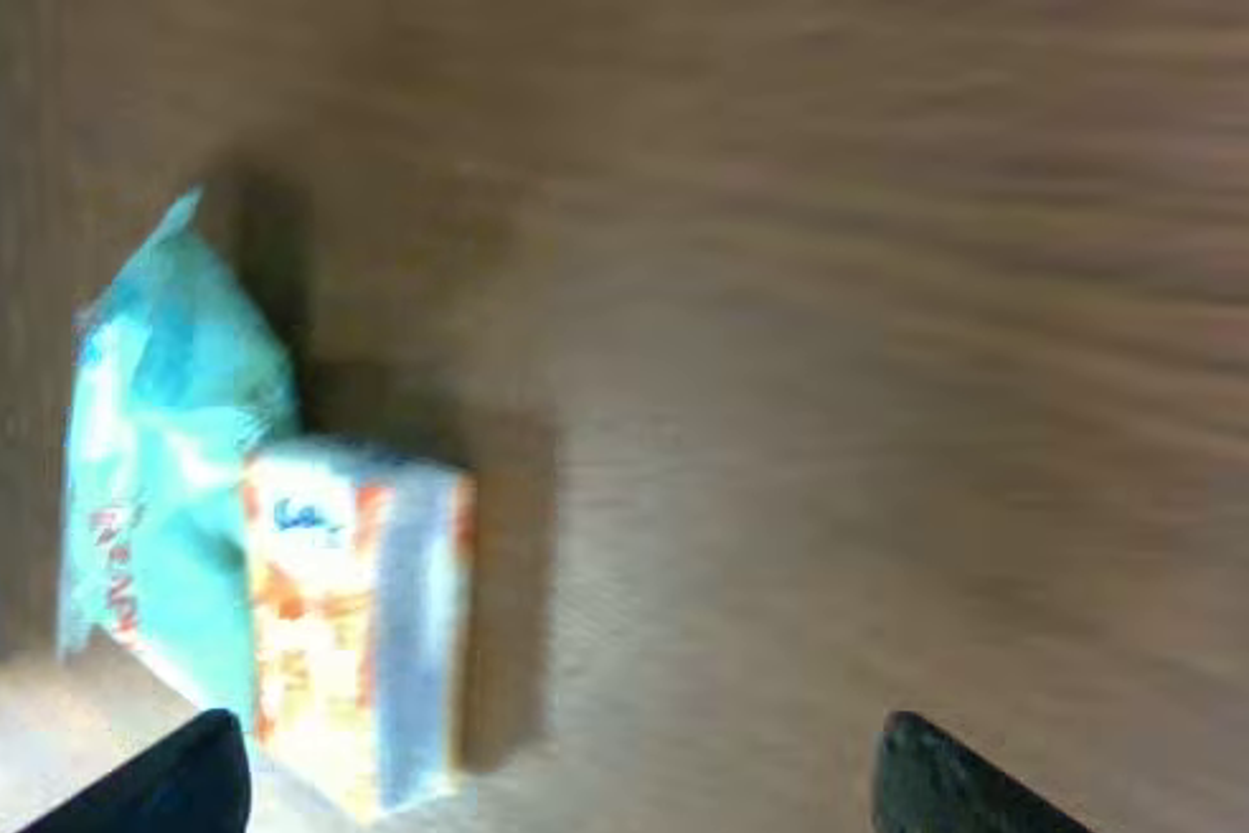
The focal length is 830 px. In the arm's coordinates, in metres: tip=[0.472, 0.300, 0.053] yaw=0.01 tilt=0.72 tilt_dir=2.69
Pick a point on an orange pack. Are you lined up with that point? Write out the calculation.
Orange pack: pixel (356, 648)
Where the gripper would land if lowered straight down: (759, 626)
Gap right in the image ~ -0.075 m
Gap up in the image ~ -0.014 m
Image right, in the arm's axes = (cos(yaw), sin(yaw)) = (cos(0.01), sin(0.01)) = (1.000, 0.010)
Image up, in the arm's axes = (-sin(yaw), cos(yaw)) = (-0.010, 1.000)
Move = gap right * image right + gap up * image up = -0.075 * (1.000, 0.010) + (-0.014) * (-0.010, 1.000) = (-0.075, -0.015) m
Target = tip + move = (0.472, 0.300) + (-0.075, -0.015) = (0.397, 0.285) m
Distance to move = sqrt((-0.075)**2 + (-0.015)**2) = 0.076 m
Lined up (within 0.02 m)? 0.076 >= 0.02, so no
